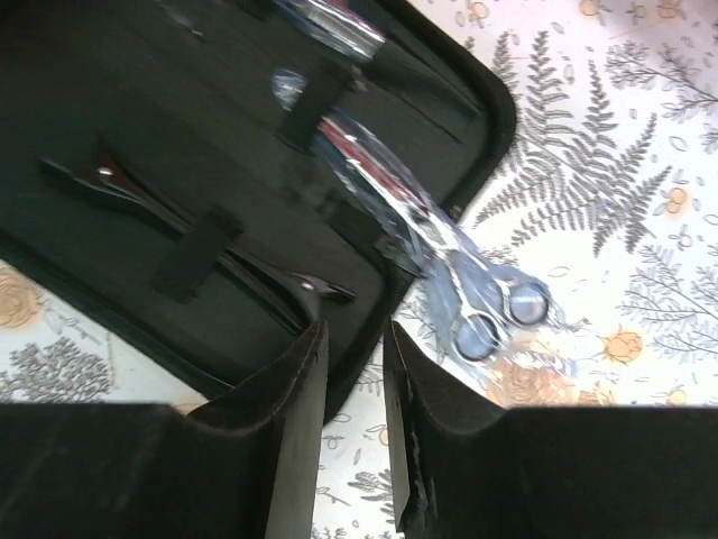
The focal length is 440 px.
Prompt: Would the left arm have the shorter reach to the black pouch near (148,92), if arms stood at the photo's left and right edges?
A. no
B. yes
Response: B

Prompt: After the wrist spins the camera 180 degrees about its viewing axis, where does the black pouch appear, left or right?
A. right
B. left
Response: A

